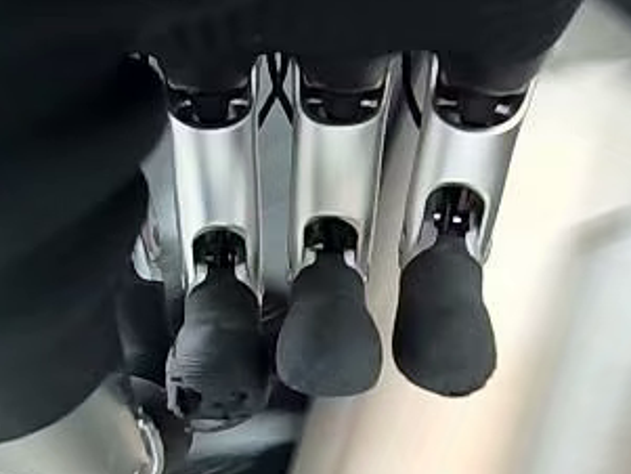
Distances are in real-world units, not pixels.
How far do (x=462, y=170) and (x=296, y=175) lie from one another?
0.028 metres

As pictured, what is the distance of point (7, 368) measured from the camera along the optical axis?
6.4 cm

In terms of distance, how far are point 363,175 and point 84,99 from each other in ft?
0.219

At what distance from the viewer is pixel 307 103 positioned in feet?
0.368

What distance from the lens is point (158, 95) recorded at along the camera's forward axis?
63 mm

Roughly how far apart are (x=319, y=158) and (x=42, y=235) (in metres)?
0.063

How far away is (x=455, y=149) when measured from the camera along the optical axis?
0.113 meters

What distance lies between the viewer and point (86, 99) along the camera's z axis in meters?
0.056

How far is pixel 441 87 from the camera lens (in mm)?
107

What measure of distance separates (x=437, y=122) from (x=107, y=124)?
6.6 cm

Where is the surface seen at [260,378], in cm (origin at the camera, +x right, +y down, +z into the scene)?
(-0.9, 2.4, 11.1)

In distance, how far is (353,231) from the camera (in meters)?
0.120

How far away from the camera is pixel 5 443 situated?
0.236 feet

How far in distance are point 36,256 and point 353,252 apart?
0.226 feet

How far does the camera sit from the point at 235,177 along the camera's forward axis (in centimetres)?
11.4

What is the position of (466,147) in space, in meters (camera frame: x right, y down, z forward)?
(0.024, -0.014, 0.113)

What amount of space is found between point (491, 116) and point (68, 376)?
0.246 ft

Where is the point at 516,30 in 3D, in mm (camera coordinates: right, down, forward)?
(21, -21, 75)
